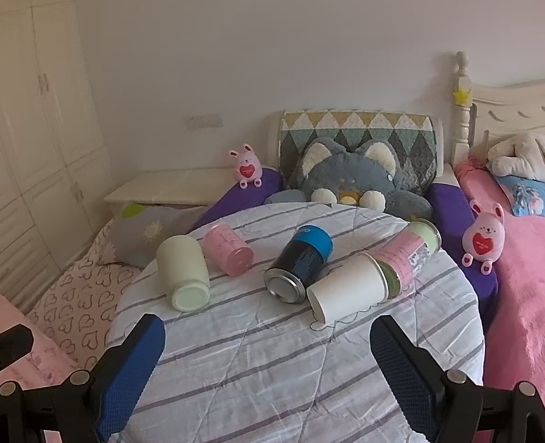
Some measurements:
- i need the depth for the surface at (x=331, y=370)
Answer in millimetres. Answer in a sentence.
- It's roughly 290 mm from the lens.
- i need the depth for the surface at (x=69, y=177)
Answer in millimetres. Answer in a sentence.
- It's roughly 1639 mm from the lens.
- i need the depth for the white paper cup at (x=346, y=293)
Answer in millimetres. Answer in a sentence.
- It's roughly 334 mm from the lens.
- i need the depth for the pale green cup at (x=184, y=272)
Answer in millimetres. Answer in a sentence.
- It's roughly 388 mm from the lens.
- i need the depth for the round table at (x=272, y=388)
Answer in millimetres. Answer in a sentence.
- It's roughly 280 mm from the lens.
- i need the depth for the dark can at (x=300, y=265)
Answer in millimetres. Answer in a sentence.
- It's roughly 381 mm from the lens.
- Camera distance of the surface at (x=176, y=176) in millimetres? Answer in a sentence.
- I'd estimate 1706 mm.
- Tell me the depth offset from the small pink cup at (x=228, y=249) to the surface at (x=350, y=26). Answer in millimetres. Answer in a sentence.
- The surface at (x=350, y=26) is 580 mm farther back.
